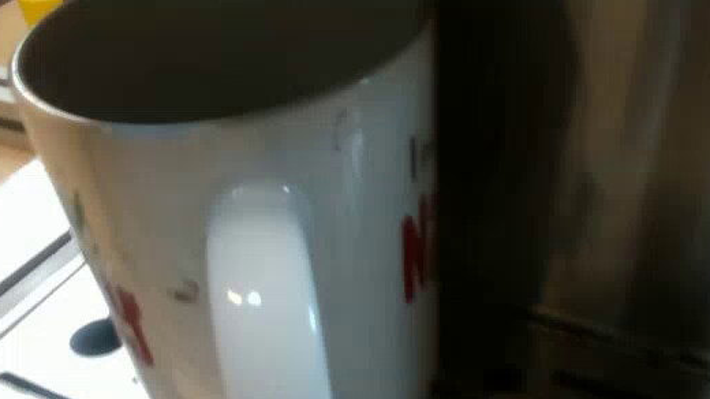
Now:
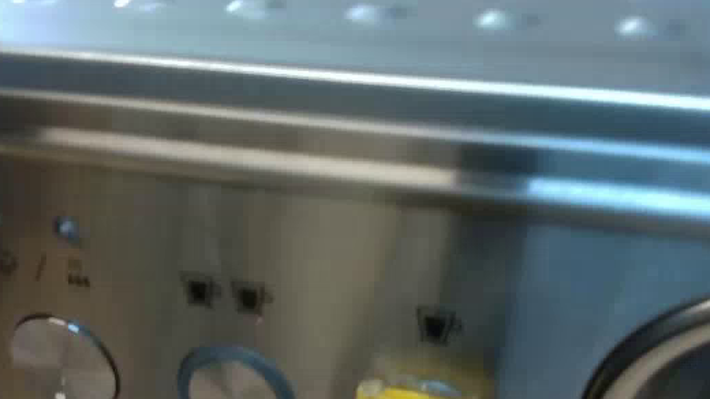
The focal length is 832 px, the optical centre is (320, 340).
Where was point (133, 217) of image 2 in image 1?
out of view
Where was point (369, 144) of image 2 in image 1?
out of view
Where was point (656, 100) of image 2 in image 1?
out of view
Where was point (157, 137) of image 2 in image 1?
out of view
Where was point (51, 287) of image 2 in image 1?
out of view
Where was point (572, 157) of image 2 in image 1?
out of view
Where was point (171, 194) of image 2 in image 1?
out of view
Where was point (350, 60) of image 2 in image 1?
out of view
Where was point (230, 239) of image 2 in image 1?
out of view
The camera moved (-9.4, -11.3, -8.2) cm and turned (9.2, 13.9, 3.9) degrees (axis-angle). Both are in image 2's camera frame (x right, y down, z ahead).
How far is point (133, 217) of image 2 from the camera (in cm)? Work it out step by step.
In image 1: out of view, so can't triangulate
Depth by eye ~ 12.4 cm
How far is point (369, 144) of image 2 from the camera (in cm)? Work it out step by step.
In image 1: out of view, so can't triangulate
Depth by eye ~ 10.8 cm
